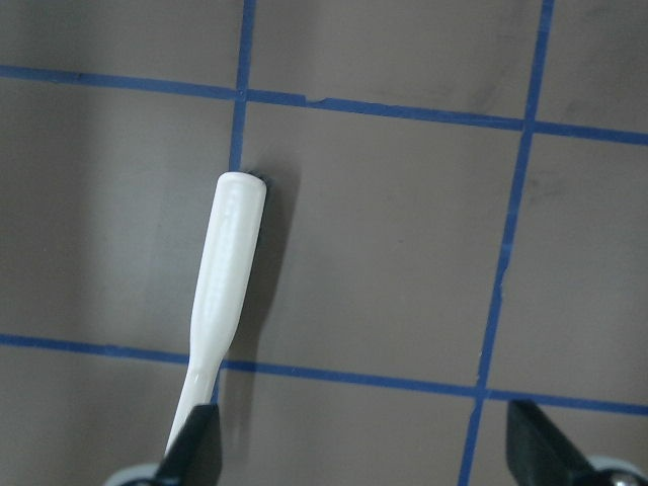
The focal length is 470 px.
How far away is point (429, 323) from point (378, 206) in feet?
0.381

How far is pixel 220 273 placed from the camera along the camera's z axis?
361 millimetres

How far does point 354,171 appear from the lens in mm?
404

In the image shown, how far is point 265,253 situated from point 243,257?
0.053 meters

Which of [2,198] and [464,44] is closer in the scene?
[464,44]

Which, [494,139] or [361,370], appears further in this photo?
[361,370]

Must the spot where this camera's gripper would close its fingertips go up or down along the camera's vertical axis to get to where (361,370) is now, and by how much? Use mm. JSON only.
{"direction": "down", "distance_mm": 59}

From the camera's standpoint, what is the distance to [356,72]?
1.286ft

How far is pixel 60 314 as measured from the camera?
0.429 metres

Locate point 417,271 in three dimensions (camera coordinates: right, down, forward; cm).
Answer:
(7.8, 2.8, 41.5)

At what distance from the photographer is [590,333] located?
0.419m

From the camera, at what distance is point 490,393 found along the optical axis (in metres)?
0.429

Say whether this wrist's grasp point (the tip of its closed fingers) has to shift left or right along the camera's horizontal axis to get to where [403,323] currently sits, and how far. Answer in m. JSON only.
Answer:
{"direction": "right", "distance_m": 0.055}

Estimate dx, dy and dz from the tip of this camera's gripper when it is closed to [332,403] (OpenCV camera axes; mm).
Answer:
(-8, 92, 274)

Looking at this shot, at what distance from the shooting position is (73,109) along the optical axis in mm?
402

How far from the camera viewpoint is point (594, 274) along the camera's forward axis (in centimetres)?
41.2

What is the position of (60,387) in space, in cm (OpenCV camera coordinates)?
(-25.4, 13.9, 43.9)

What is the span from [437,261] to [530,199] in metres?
0.095

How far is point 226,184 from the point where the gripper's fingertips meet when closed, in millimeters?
235

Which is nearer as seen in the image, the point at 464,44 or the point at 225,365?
the point at 464,44

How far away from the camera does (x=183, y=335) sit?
42.8cm

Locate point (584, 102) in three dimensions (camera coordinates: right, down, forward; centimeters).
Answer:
(21.4, -11.5, 39.1)

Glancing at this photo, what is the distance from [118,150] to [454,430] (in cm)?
39.4

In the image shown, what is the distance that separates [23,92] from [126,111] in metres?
0.090

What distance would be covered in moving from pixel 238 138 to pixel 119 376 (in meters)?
0.247
